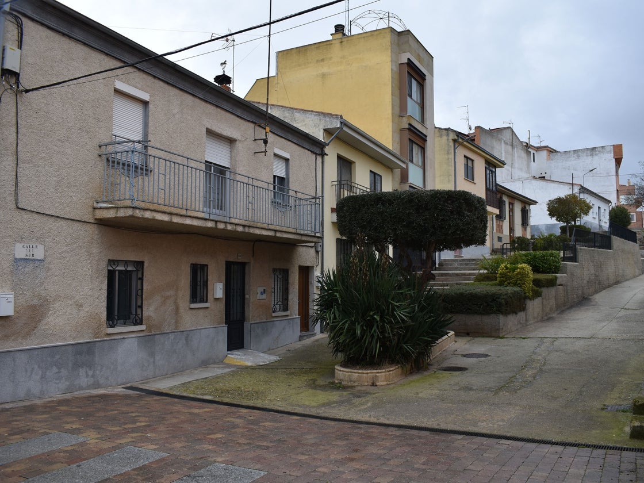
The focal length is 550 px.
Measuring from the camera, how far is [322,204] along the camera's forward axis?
1639cm

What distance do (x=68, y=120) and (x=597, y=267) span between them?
64.5 ft

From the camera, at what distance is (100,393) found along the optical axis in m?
8.96

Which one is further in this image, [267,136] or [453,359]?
[267,136]

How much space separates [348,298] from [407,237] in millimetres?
3894

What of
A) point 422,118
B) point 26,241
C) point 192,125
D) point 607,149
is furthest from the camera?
point 607,149

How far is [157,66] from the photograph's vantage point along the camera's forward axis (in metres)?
10.9

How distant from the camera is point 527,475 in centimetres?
503

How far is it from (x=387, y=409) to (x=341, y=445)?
1989mm

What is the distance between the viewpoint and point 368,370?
31.7ft

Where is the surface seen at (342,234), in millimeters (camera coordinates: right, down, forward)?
(536, -189, 14519)

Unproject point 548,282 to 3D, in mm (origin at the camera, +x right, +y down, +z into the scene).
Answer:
(6830, 1237, 16631)

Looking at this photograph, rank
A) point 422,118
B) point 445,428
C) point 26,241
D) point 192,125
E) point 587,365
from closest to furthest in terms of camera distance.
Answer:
point 445,428 < point 26,241 < point 587,365 < point 192,125 < point 422,118

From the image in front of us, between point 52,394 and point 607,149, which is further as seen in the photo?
point 607,149

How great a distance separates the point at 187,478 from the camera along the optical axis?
4.97m

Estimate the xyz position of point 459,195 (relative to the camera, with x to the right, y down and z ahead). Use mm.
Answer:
(3228, -1090, 13020)

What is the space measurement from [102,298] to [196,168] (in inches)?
116

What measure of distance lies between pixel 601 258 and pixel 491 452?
18920 mm

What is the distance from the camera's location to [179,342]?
11275 mm

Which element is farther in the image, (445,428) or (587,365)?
(587,365)

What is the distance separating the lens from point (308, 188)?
1646cm

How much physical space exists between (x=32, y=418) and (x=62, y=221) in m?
3.23

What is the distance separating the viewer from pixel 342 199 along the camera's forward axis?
14.5 metres
